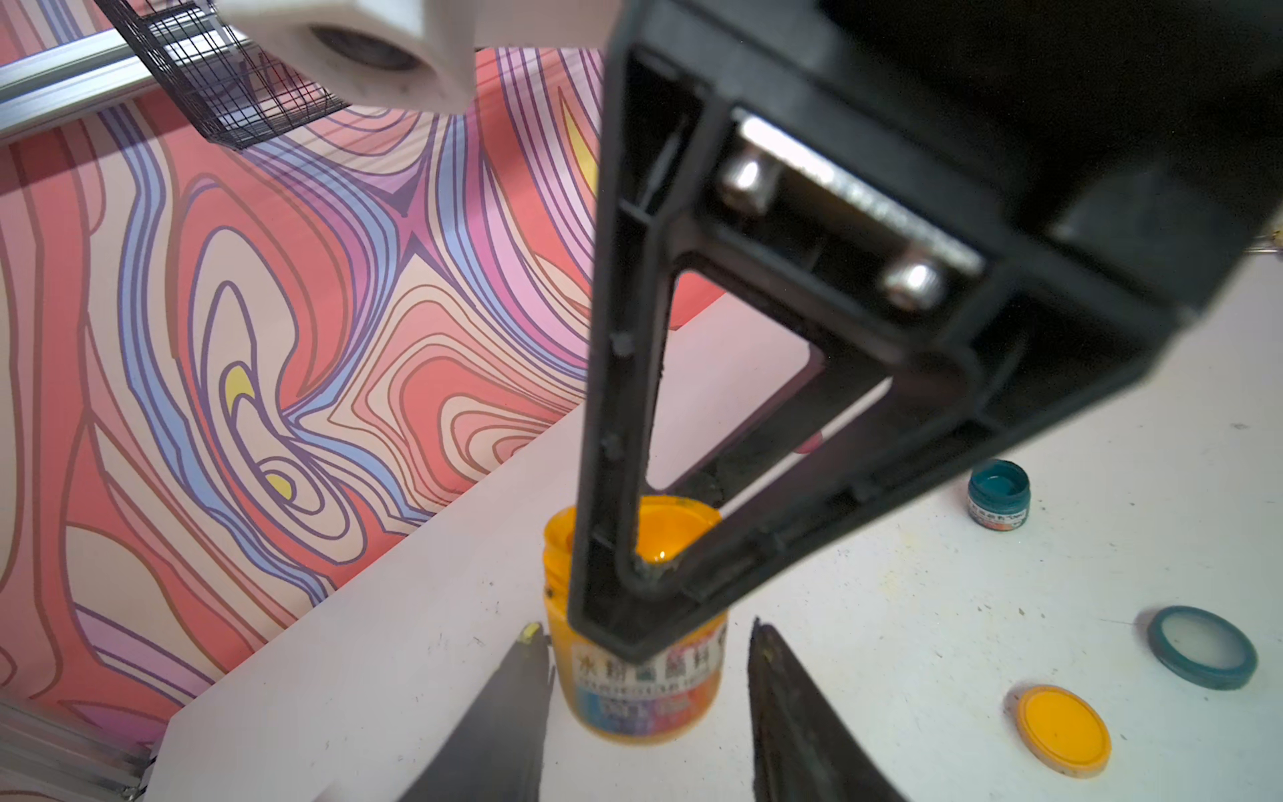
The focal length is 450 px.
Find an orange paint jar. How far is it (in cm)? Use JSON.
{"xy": [642, 687], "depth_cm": 7.8}
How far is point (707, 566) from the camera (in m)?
0.07
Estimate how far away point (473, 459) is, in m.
0.58
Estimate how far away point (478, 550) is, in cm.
47.7
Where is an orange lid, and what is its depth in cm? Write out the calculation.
Position in the image: (1062, 729)
Edges: (1034, 755), (1084, 701)
Span in pixels = √((1084 - 1034)² + (755 - 701)²) = 74 px
Physical span ≈ 3.6 cm
Depth = focal length · physical span / span in pixels = 450 · 3.6 / 74 = 21.9 cm
